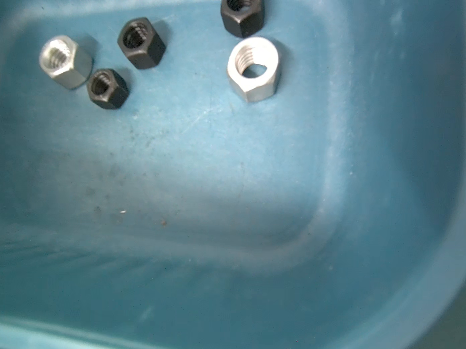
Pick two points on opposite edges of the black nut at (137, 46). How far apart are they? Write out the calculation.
Actual span ~ 2.1 cm
Edges: (125, 55), (157, 33)
Span in pixels = sqrt((157 - 125)**2 + (55 - 33)**2) = 39 px
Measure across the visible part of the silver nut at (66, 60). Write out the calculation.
Actual span ~ 2.3 cm
Edges: (52, 78), (79, 46)
Span in pixels = sqrt((79 - 52)**2 + (78 - 46)**2) = 42 px
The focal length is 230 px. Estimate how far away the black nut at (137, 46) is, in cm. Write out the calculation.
Distance = focal length * actual span / span in pixels = 230 * 2.1 / 39 = 12.4 cm
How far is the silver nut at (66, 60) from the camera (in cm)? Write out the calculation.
Distance = focal length * actual span / span in pixels = 230 * 2.3 / 42 = 12.6 cm
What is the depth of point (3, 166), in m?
0.143
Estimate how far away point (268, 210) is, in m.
0.110
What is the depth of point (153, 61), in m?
0.129
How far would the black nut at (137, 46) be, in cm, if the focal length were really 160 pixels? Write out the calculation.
Distance = focal length * actual span / span in pixels = 160 * 2.1 / 39 = 8.6 cm
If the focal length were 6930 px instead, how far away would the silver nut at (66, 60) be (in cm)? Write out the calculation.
Distance = focal length * actual span / span in pixels = 6930 * 2.3 / 42 = 379.5 cm
